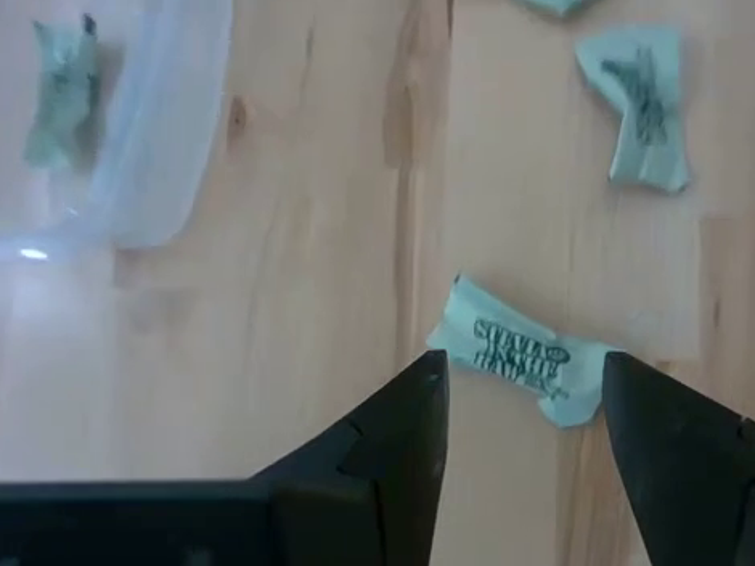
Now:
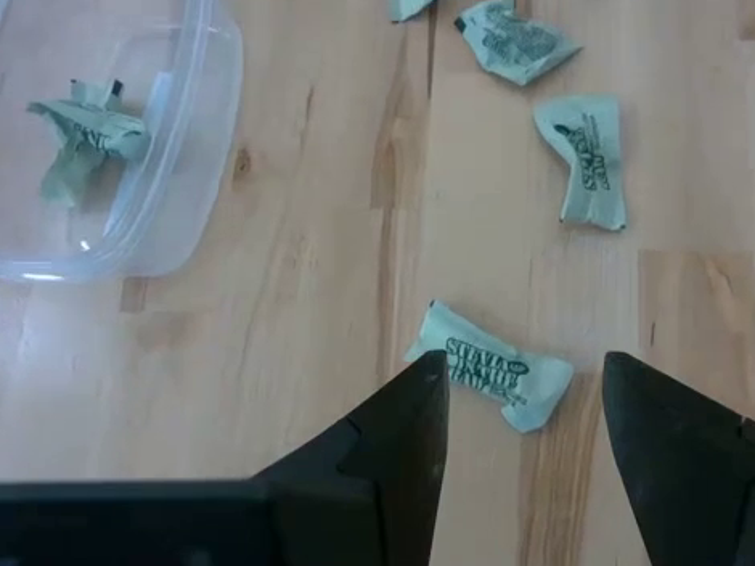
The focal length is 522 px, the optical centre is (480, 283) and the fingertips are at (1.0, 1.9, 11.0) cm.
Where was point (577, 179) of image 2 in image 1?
[629, 130]
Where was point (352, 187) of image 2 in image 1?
[362, 144]
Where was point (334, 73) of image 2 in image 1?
[338, 4]
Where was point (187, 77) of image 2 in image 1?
[163, 17]
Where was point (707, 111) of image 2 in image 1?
out of view
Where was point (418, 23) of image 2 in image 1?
out of view
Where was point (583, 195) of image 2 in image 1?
[637, 150]
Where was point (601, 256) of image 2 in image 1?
[656, 222]
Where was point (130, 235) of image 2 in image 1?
[117, 202]
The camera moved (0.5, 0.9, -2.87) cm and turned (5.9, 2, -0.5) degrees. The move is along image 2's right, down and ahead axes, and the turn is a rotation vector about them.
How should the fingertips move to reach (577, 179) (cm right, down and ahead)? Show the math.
Same point in image 1: (629, 130)
Lens distortion: small
Corrected for the turn = (629, 130) rotated by (-5.9, -2, 0.5) degrees = (607, 189)
Parallax in x = 607 - 577 = 30 px
Pixels from centre = 607 - 480 = 127 px
Depth = (focal length · move right - pixels from centre · move ahead) / parallax = (522 · 0.5 - 127 · (-2.87)) / 30 = (261 - (-364.49)) / 30 = 625.49 / 30 = 20.8 cm
Right of the camera = (x - centre x) · depth / focal length = (577 - 480) · 20.8 / 522 = 3.9 cm
Down from the camera = (y - centre y) · depth / focal length = (179 - 283) · 20.8 / 522 = -4.1 cm
From the fingertips = (right, down, depth) - fingertips = (3.9, -4.1, 20.8) - (1.0, 1.9, 11.0) = (2.9, -6.0, 9.8) cm
Is that point where the fingertips would close? no
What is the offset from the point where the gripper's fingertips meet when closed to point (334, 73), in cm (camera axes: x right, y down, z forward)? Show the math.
Same point in image 1: (338, 4)
Lens distortion: small
Corrected for the turn = (338, 4) rotated by (-5.9, -2, 0.5) degrees = (328, 66)
Parallax in y = 66 - 73 = -7 px, too small to triangulate
Estimated depth ≈ 24.2 cm
Right of the camera = (x - centre x) · depth / focal length = (334 - 480) · 24.2 / 522 = -6.8 cm
Down from the camera = (y - centre y) · depth / focal length = (73 - 283) · 24.2 / 522 = -9.7 cm
From the fingertips = (right, down, depth) - fingertips = (-6.8, -9.7, 24.2) - (1.0, 1.9, 11.0) = (-7.8, -11.6, 13.2) cm
Is that point where the fingertips would close? no
